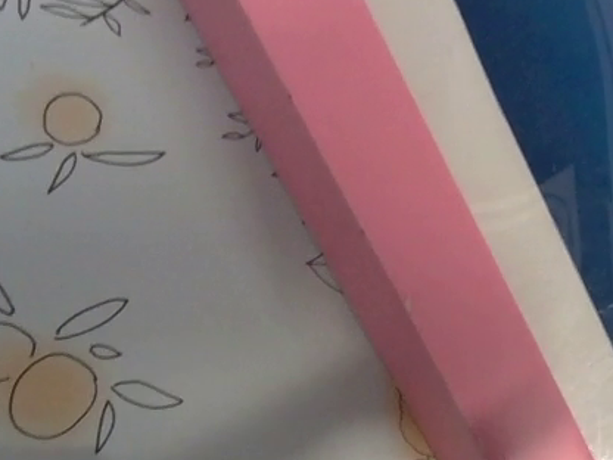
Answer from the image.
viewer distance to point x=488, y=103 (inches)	4.9
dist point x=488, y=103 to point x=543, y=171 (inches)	0.7
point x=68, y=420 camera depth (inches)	4.0
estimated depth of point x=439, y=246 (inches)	4.0
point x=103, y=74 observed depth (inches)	4.3
